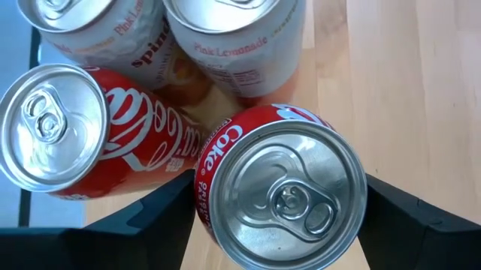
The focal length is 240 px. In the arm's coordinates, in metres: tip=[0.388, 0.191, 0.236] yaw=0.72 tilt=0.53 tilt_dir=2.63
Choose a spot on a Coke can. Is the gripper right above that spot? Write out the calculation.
Coke can: at (282, 191)
Spot straight below the gripper: (265, 179)
Gap right in the image ≈ 0.008 m
Gap up in the image ≈ -0.003 m
Image right, in the arm's axes = (cos(yaw), sin(yaw)) = (cos(0.72), sin(0.72)) = (0.752, 0.659)
Image up, in the arm's axes = (-sin(yaw), cos(yaw)) = (-0.659, 0.752)
Move = gap right × image right + gap up × image up = 0.008 × (0.752, 0.659) + (-0.003) × (-0.659, 0.752) = (0.008, 0.003) m
New position = tip + move = (0.388, 0.191) + (0.008, 0.003) = (0.396, 0.194) m
Distance to move = √(0.008² + 0.003²) = 0.009 m
Lined up (within 0.02 m)? 0.009 < 0.02, so yes
